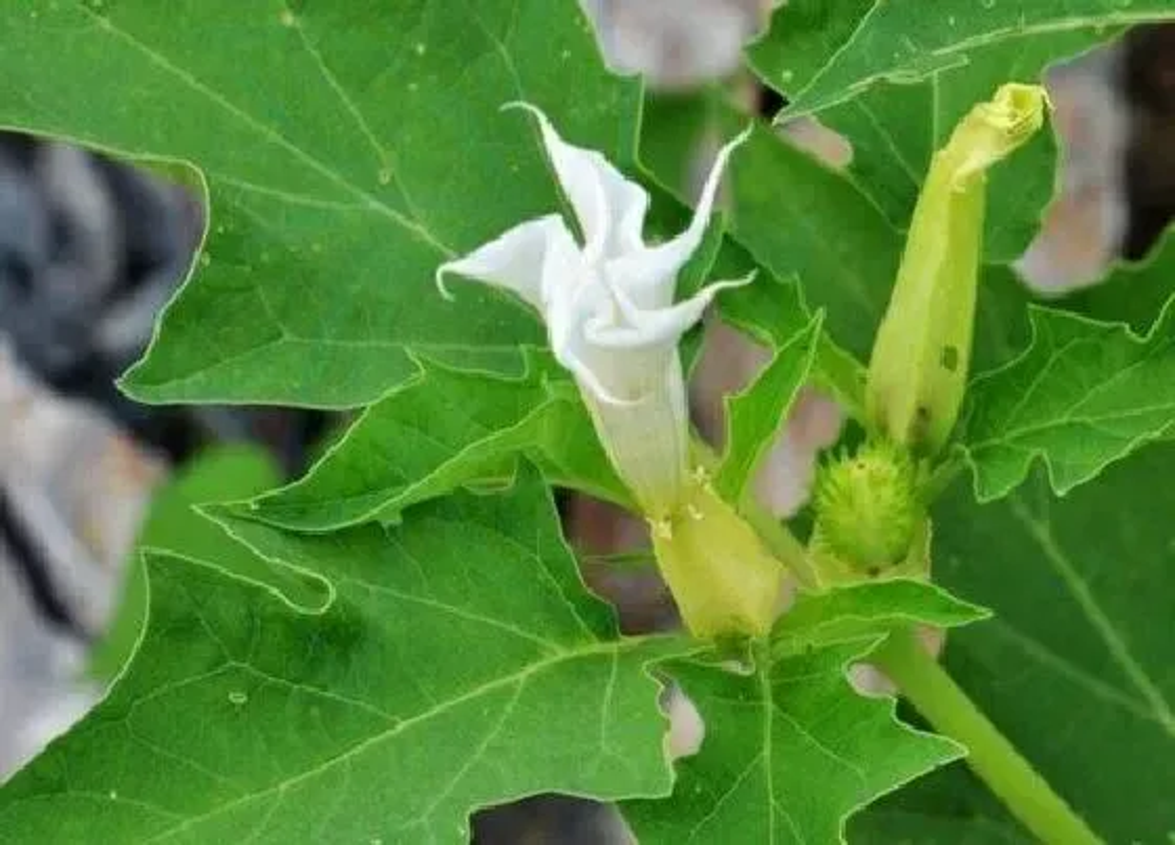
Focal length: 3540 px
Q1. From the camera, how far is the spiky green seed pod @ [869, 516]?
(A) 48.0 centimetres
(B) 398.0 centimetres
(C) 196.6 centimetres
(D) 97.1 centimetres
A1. A

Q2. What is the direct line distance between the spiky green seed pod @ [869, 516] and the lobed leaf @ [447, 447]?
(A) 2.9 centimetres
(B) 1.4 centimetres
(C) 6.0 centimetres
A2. C

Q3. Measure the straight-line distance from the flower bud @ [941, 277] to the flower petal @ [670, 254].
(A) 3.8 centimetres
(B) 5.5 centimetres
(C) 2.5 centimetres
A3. B

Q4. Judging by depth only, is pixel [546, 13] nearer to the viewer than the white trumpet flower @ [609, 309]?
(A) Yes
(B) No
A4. B

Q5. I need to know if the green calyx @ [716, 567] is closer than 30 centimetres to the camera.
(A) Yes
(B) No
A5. B

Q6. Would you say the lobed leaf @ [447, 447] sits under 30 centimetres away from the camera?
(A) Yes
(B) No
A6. B

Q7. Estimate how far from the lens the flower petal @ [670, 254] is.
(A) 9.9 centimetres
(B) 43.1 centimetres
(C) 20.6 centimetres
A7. B

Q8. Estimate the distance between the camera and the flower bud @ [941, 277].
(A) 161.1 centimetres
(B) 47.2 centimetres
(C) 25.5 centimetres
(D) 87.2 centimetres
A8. B

